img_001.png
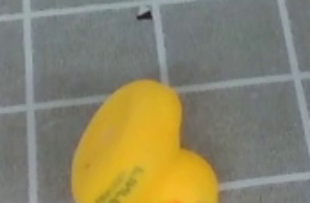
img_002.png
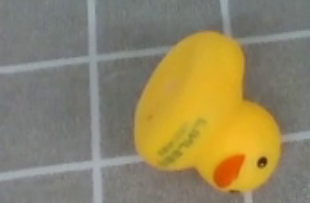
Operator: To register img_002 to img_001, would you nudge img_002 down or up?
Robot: down
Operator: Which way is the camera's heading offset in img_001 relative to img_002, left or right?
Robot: right
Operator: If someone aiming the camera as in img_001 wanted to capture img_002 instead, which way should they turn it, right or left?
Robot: left
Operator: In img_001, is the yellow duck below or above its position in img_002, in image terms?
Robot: below
